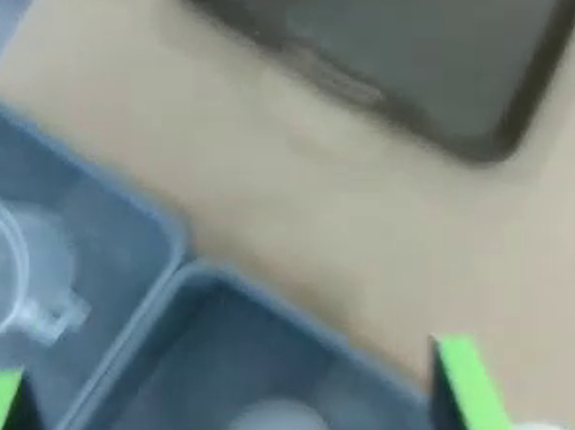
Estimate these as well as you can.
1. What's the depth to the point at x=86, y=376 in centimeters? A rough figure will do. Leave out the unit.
51
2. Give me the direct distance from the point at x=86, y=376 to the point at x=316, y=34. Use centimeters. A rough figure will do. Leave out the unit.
31
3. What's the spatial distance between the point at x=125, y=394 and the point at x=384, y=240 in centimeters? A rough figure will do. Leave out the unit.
21
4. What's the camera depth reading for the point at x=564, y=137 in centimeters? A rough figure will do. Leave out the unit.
52
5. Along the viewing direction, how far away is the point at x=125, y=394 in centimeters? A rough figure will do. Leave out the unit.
46
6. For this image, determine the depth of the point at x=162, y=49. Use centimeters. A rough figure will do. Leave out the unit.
53
